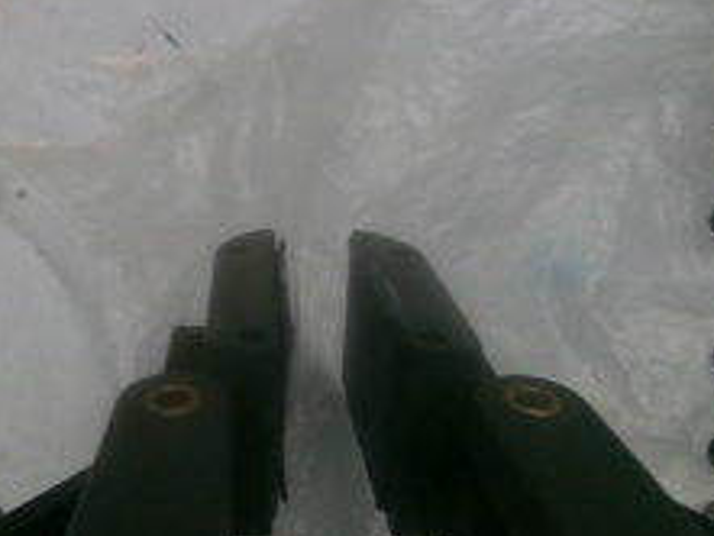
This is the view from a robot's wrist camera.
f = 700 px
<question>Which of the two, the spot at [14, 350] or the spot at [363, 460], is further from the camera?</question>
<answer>the spot at [14, 350]</answer>
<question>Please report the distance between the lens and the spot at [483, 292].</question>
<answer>4.2 in</answer>
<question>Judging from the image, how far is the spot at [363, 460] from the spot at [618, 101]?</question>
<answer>3.9 in</answer>
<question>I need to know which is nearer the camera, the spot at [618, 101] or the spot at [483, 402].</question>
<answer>the spot at [483, 402]</answer>
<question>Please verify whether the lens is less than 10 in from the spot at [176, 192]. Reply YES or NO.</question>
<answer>YES</answer>
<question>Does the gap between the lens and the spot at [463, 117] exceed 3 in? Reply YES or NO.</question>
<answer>YES</answer>
